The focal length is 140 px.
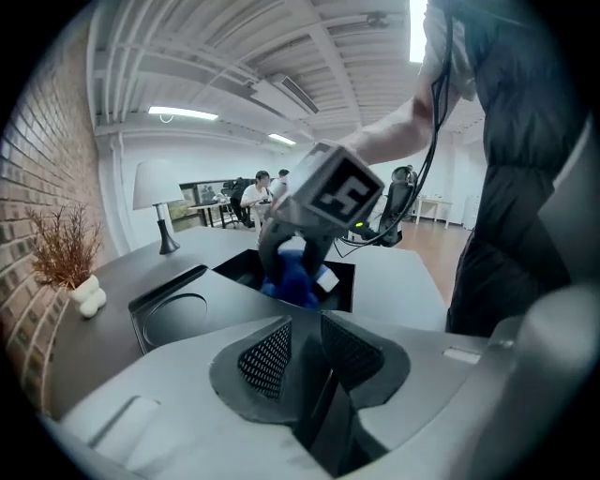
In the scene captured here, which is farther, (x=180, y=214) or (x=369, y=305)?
(x=180, y=214)

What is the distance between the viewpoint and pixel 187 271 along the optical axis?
0.648 feet

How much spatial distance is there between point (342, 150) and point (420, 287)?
315mm

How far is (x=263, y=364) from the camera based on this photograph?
0.221 feet

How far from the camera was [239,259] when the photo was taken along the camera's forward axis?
1.026 ft

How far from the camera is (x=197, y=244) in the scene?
541 mm

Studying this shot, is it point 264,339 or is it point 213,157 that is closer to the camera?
point 264,339

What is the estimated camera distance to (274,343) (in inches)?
3.08

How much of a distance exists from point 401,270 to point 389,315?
0.526 ft

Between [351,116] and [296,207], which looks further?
[351,116]

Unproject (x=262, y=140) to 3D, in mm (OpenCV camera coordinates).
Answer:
(-1301, -3161, 3784)

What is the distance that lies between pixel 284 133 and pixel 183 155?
113.31 inches

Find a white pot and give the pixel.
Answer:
(90, 298)

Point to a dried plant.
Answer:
[67, 248]

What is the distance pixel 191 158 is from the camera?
8.645 ft

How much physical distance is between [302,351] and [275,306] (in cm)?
6.3

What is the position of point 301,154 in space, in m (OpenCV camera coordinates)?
(-0.083, -3.079, 4.549)

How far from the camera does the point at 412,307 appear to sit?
20.3 cm

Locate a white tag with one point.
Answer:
[327,280]

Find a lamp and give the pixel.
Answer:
[157,202]

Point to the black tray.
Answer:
[169, 284]

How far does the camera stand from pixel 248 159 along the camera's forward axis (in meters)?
4.041
